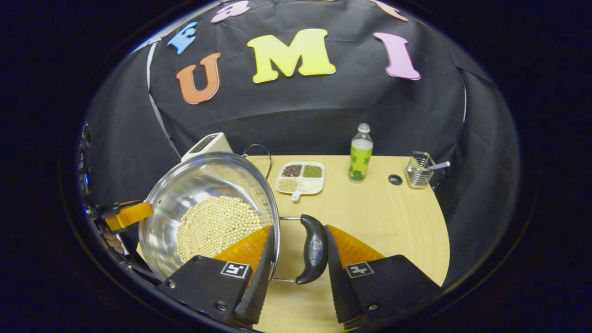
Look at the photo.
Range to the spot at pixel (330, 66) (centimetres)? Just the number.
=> 46.1
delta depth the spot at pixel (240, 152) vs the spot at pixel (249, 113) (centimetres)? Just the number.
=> 16.5
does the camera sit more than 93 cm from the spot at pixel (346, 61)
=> no
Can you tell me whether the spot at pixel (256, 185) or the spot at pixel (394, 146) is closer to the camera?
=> spot at pixel (256, 185)
